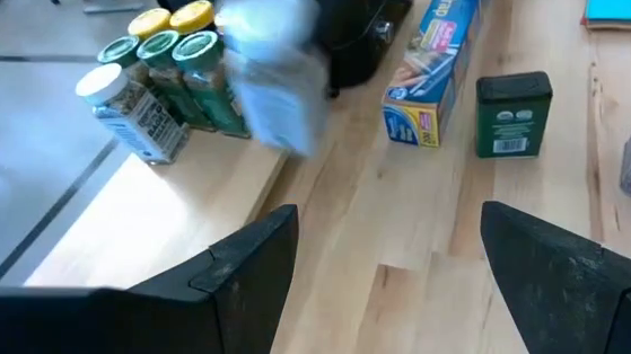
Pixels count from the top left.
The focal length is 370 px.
For a grab at the centre of this view, which way would the grab be too far relative to the plastic-wrap box near (426,83), right or left?

Left

To centre the white-lidded jar near (128,108) in a zoomed-in view, which direction should the view window pan, right or left?

Left

In normalised coordinates running from -1 at the left edge to +1 at the right edge, is the plastic-wrap box near (426,83)'s horizontal coordinate negative or positive?

Positive

Scanning the photo bottom row first and moving up, which gets encountered later, the white-lidded jar near (128,108) or the green-lidded jar near (198,51)?

The green-lidded jar

Which direction, right or left, do you sweep the green-lidded jar near (198,51) to get it farther from the gripper, as the camera sees it?

Left

If you crop this photo from the bottom edge upward, is the white-lidded jar near (128,108) the last of the two to be cut away, compared with the green-lidded jar near (198,51)?

No

